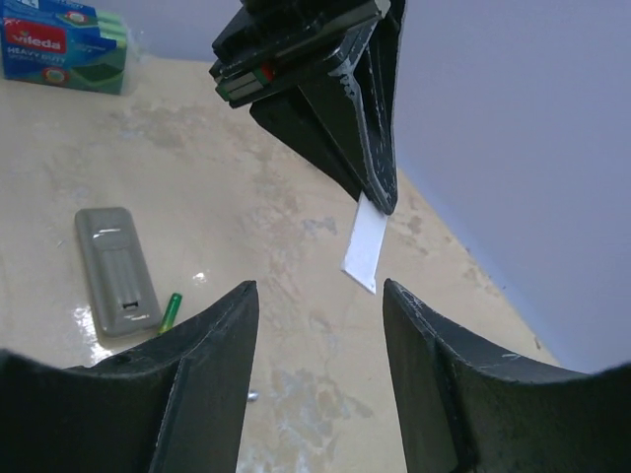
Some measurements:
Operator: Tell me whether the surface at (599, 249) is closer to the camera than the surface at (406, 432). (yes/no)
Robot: No.
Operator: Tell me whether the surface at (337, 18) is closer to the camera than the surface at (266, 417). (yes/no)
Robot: Yes.
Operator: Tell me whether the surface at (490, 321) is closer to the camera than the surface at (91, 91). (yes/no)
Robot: No.
